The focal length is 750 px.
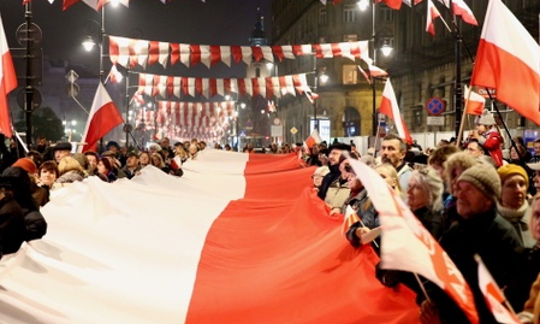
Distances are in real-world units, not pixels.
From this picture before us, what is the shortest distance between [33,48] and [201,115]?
138 feet

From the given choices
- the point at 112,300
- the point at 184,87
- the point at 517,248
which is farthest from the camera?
the point at 184,87

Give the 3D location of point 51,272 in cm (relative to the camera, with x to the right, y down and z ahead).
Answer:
(-203, 103, 696)

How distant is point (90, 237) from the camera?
930 centimetres

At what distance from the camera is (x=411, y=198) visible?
569 cm

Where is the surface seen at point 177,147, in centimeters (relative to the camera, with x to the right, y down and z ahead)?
(-343, -54, 2771)

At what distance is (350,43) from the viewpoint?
29.7 metres

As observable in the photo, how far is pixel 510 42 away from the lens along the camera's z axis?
8190 mm

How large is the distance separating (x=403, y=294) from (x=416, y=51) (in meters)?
52.8

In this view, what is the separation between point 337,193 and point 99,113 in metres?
5.40

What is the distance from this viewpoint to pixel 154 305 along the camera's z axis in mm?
7299

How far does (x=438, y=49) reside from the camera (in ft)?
170

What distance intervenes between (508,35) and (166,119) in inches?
2647

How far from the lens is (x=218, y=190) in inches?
800

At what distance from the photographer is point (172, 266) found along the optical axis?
943 centimetres

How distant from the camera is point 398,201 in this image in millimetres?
3535

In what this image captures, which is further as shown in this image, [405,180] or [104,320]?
[405,180]

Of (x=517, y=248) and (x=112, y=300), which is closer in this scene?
(x=517, y=248)

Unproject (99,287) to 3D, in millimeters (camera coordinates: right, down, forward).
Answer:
(-1649, 1207, 7227)

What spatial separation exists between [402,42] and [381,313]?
61257 mm

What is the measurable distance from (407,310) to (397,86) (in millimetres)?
58565

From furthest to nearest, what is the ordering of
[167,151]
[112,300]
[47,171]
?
[167,151] > [47,171] > [112,300]

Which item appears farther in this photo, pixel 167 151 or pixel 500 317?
pixel 167 151
